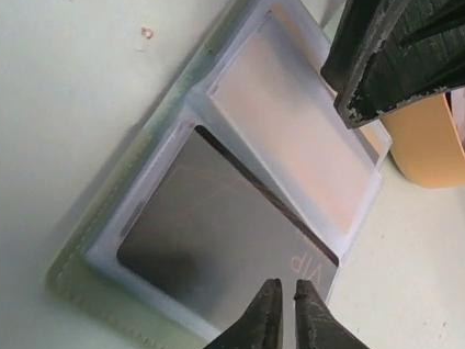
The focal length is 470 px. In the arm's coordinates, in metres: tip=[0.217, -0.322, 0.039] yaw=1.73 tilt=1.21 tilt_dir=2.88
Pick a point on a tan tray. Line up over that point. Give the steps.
Tan tray: at (434, 162)
Spot straight below the gripper: (222, 290)
Error right in the image ≈ 0.115 m
Error up in the image ≈ 0.067 m
Image right, in the arm's axes = (cos(yaw), sin(yaw)) = (cos(1.73), sin(1.73)) = (-0.159, 0.987)
Image up, in the arm's axes = (-sin(yaw), cos(yaw)) = (-0.987, -0.159)
Move = error right × image right + error up × image up = 0.115 × (-0.159, 0.987) + 0.067 × (-0.987, -0.159) = (-0.084, 0.103) m
New position = tip + move = (0.217, -0.322) + (-0.084, 0.103) = (0.133, -0.219) m
Distance to move = √((-0.084)² + 0.103²) = 0.133 m
Lined up before the move (within 0.02 m)? 0.133 ≥ 0.02, so no
